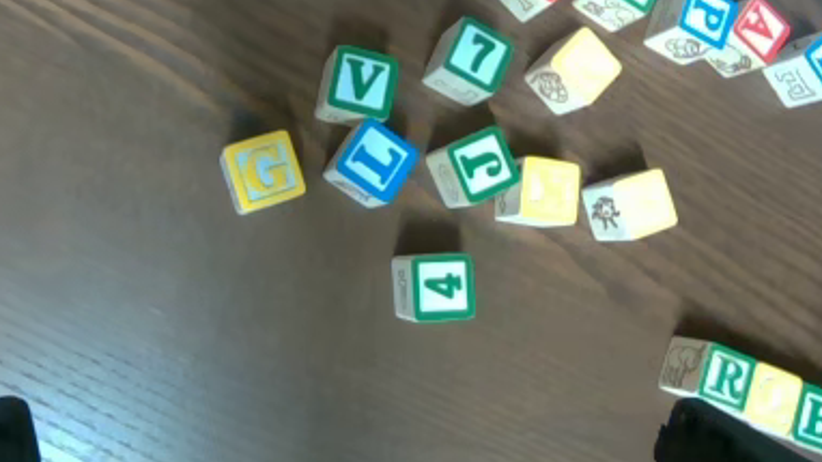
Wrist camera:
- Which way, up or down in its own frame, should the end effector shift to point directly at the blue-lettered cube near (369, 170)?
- down
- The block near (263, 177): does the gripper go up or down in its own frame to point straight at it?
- down
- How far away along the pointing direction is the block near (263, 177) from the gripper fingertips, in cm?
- 21.0 centimeters
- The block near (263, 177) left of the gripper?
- yes
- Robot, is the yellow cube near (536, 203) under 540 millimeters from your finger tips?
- yes
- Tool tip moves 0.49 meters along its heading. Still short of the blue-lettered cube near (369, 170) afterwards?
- no
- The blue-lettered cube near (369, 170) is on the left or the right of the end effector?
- right
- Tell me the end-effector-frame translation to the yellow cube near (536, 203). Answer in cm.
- right: 9.4 centimeters; down: 8.2 centimeters; forward: 23.1 centimeters
